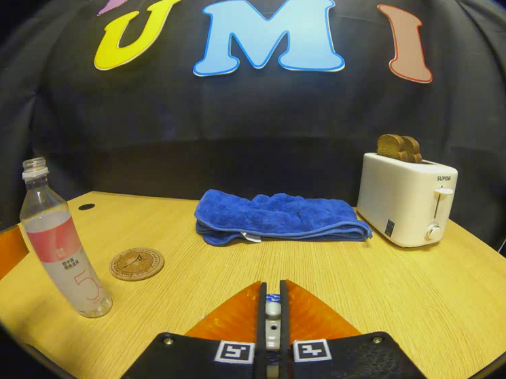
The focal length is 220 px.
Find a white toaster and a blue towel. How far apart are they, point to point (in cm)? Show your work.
White toaster: pixel (407, 189), depth ≈ 31.2 cm
Blue towel: pixel (280, 217), depth ≈ 41.2 cm
Gap across the image ≈ 21.7 cm
Depth gap = 41.2 - 31.2 = 10.0 cm
Straight-line distance = sqrt(gap across the image^2 + depth gap^2) = sqrt(21.7^2 + 10.0^2) = 23.9 cm
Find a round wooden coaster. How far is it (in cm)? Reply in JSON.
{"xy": [138, 262], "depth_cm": 26.8}
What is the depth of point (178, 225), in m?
0.425
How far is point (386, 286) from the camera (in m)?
0.233
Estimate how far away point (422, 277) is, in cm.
23.6
